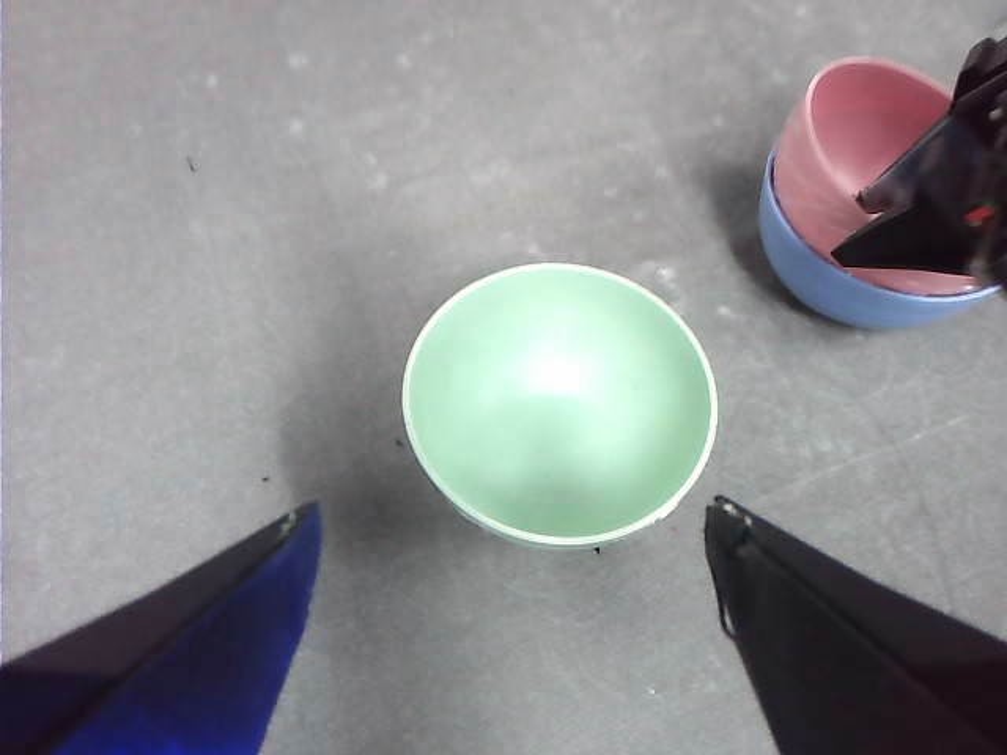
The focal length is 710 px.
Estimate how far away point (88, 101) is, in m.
0.54
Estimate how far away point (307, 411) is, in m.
0.42
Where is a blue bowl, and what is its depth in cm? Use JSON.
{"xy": [837, 294], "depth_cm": 40.8}
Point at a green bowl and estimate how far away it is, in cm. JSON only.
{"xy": [560, 394], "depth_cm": 41.7}
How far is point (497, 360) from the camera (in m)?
0.41
